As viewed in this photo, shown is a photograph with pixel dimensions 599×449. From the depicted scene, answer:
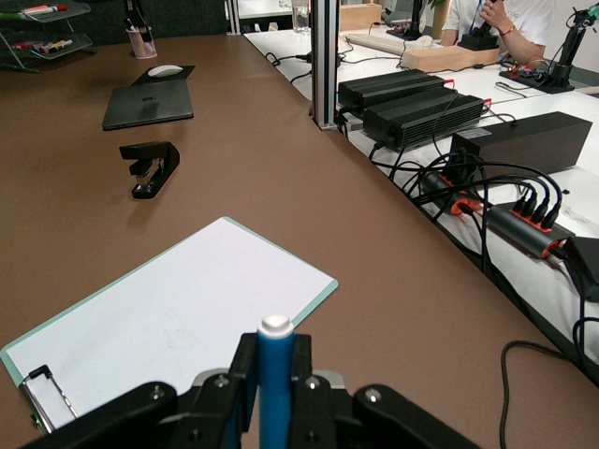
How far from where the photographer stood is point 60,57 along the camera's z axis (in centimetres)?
147.8

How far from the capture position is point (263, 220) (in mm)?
551

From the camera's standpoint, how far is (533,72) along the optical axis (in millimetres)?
1037

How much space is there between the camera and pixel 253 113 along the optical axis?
0.90m

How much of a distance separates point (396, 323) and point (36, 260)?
484 mm

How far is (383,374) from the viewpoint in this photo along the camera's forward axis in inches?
13.72

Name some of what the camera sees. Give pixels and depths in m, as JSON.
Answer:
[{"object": "blue marker", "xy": [275, 374], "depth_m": 0.145}]

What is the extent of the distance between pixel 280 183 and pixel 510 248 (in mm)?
367

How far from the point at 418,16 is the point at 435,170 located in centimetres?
122.3

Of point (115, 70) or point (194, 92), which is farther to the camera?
point (115, 70)

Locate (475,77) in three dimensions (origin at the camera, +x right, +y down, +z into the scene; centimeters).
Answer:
(52.6, -45.0, 108.4)

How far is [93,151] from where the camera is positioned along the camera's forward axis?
764 mm

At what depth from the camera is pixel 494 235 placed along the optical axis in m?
0.52

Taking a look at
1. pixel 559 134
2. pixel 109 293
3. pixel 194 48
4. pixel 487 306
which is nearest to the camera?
pixel 487 306

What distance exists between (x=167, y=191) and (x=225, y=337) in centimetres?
33.7

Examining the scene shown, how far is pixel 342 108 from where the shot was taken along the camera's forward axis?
0.85 m

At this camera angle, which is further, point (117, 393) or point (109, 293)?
point (109, 293)

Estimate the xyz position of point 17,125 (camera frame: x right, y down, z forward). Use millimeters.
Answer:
(-711, -251, 897)
